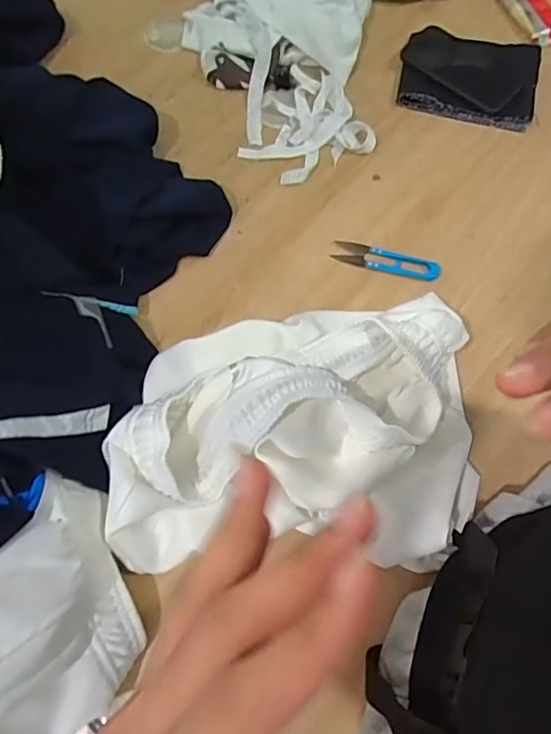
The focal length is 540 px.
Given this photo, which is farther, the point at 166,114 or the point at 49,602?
the point at 166,114

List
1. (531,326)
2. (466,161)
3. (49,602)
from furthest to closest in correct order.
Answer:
(466,161) > (531,326) > (49,602)

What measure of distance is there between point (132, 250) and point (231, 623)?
0.49 meters

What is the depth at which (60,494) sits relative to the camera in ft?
1.37

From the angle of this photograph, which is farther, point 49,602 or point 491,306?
point 491,306

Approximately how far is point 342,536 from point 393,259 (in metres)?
0.49

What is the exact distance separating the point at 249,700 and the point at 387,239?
0.54m

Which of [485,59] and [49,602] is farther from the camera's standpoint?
[485,59]

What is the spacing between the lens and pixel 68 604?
1.335 feet

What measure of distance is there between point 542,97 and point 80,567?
0.75 metres

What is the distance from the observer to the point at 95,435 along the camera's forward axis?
460 mm

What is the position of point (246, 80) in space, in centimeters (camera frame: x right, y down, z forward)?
(-3.7, -37.2, 70.1)

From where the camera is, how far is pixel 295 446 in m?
0.45

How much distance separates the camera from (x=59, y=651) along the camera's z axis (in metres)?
0.41

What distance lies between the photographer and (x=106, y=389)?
0.48 m

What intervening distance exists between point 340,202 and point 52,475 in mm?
430

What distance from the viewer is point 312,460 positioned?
1.511 ft

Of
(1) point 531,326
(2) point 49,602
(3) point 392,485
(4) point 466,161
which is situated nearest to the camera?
(2) point 49,602

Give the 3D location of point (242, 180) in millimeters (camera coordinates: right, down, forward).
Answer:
(-40, -226, 657)

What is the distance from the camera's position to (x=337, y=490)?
0.45 meters

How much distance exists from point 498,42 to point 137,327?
0.63 metres

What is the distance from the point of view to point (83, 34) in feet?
2.50

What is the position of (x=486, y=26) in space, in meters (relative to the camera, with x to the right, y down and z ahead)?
(0.297, -0.481, 0.747)
